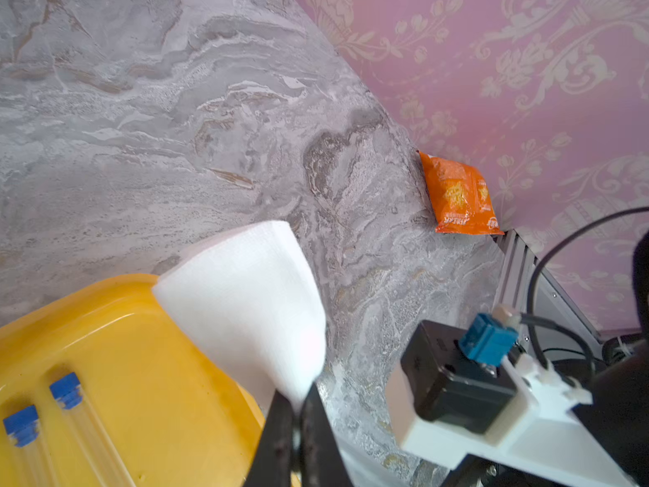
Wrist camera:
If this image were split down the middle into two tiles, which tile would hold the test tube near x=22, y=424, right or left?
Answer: Left
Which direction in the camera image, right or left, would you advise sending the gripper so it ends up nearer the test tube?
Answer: Left
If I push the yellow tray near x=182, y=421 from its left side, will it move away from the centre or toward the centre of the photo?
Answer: Toward the centre
